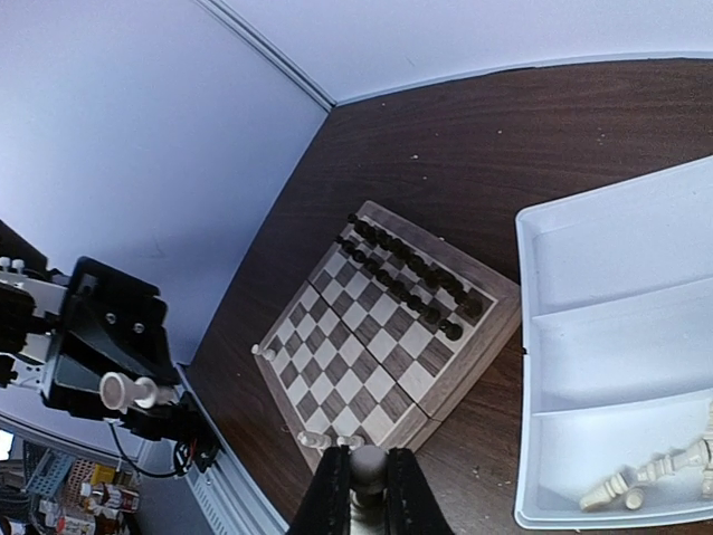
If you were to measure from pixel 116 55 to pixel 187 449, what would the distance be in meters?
0.776

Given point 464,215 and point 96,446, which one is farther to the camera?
point 96,446

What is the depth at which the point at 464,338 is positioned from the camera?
0.335 metres

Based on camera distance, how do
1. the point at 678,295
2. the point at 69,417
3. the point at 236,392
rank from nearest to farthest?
the point at 678,295 < the point at 236,392 < the point at 69,417

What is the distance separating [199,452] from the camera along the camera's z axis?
0.558 m

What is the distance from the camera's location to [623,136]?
32.4cm

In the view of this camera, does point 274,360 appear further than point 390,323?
Yes

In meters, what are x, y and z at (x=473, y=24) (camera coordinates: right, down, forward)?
(0.177, -0.371, 0.477)

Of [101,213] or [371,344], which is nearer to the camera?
[371,344]

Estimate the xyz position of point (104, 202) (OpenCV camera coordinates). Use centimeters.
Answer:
(-49.7, -12.6, 62.7)

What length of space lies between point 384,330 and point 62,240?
63.9 centimetres

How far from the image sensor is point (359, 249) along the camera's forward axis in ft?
1.619

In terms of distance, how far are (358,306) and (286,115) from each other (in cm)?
59.3

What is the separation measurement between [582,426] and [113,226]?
0.802 metres

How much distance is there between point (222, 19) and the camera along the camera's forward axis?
691 mm

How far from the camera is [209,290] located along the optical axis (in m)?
0.794

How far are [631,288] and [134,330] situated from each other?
1.224ft

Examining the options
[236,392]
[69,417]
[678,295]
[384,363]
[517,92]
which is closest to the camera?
[678,295]

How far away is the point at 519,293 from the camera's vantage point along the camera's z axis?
31.7cm

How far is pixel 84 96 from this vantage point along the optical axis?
0.556 metres

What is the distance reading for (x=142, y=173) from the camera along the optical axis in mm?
667

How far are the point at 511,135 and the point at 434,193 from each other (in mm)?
129

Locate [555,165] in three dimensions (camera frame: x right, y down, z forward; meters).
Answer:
(0.222, -0.113, 0.373)
